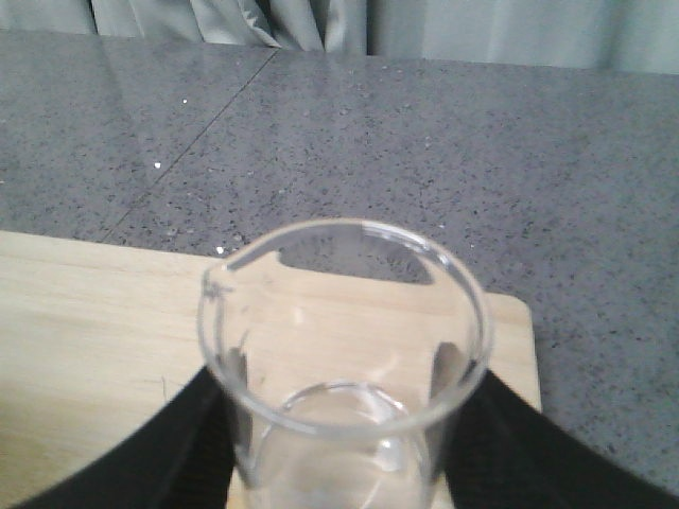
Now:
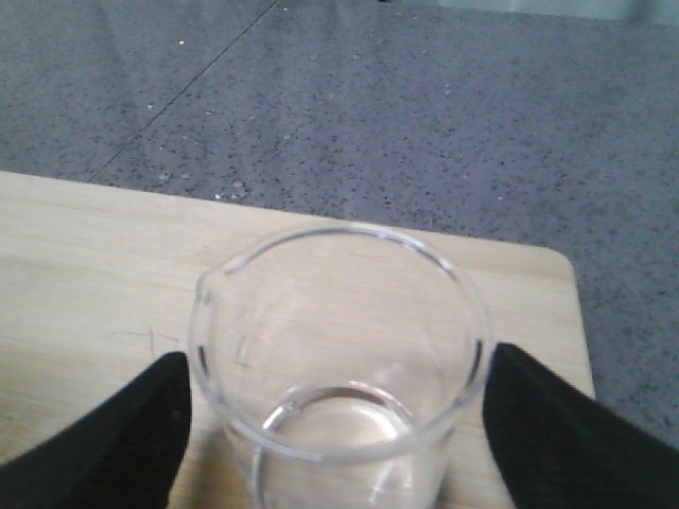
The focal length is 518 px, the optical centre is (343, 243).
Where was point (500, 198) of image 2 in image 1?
[472, 246]
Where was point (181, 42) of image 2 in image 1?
[185, 101]
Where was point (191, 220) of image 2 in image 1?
[197, 275]
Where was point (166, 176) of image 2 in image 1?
[173, 232]
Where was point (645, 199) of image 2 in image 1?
[602, 244]
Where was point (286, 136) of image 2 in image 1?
[281, 190]
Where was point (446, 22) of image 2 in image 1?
[427, 75]
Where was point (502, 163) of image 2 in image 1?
[475, 213]
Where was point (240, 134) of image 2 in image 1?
[239, 189]
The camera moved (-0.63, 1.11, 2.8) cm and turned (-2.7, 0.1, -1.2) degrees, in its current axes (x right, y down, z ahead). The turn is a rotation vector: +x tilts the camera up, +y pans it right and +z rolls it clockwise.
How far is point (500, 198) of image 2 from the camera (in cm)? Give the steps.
Match in image 1: (472, 246)
Lens distortion: small
Corrected for the turn = (472, 246) rotated by (2.7, -0.1, 1.2) degrees = (471, 224)
Shift in x = 471 - 500 = -29 px
Pixels from centre = 471 - 343 = 128 px
Depth = (focal length * move right - pixels from centre * move ahead) / shift = (518 * (-0.63) - 128 * 2.8) / (-29) = (-326.34 - 358.4) / (-29) = -684.74 / (-29) = 23.6 cm
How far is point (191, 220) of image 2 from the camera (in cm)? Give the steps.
Match in image 1: (197, 275)
Lens distortion: small
Corrected for the turn = (197, 275) rotated by (2.7, -0.1, 1.2) degrees = (196, 247)
Shift in y = 247 - 220 = 27 px
Pixels from centre = 247 - 243 = 4 px
Depth = (focal length * move down - pixels from centre * move ahead) / shift = (518 * 1.11 - 4 * 2.8) / 27 = (574.98 - 11.2) / 27 = 563.78 / 27 = 20.9 cm
